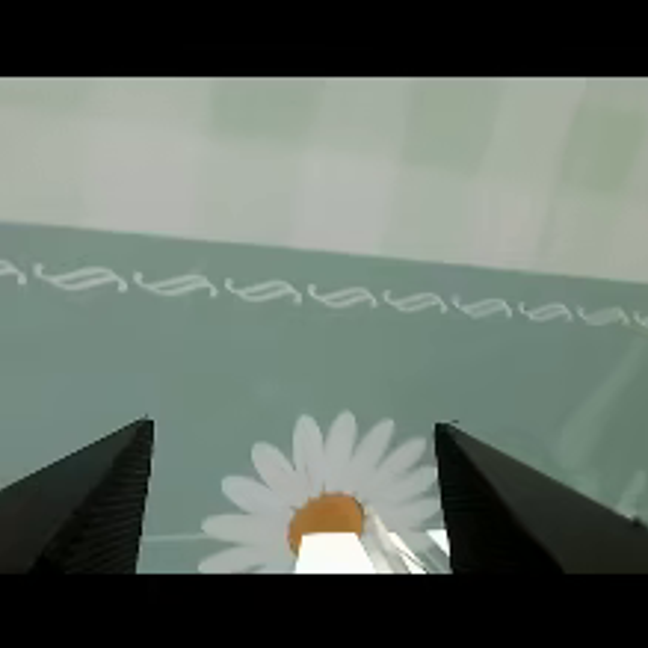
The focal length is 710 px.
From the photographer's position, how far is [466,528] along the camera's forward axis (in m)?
0.106

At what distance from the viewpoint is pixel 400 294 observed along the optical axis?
0.999 feet

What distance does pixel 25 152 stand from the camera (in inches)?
9.21

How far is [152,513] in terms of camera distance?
11.43 inches

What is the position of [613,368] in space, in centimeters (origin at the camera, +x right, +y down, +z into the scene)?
(14.7, 2.3, 36.3)

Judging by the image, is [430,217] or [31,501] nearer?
[31,501]

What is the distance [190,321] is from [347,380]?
0.246 ft

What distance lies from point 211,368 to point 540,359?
0.160 meters

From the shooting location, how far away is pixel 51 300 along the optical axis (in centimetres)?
25.1

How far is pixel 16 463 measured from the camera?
0.264m

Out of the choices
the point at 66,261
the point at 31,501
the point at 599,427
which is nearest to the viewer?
the point at 31,501

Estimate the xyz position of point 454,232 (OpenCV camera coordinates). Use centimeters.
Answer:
(5.5, -3.9, 30.3)

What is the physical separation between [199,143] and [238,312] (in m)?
0.066

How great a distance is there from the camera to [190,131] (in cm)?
25.0

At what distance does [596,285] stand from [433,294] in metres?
0.088

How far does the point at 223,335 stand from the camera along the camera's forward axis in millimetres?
280

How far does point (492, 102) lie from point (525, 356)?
12.0cm

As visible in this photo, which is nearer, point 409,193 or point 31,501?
point 31,501

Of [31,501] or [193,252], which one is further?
[193,252]

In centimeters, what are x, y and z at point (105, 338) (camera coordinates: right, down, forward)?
(-8.2, 0.6, 26.3)

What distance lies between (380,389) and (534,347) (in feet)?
0.265

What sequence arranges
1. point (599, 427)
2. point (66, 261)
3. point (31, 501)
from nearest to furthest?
point (31, 501) → point (66, 261) → point (599, 427)

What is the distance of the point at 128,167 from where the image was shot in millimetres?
247
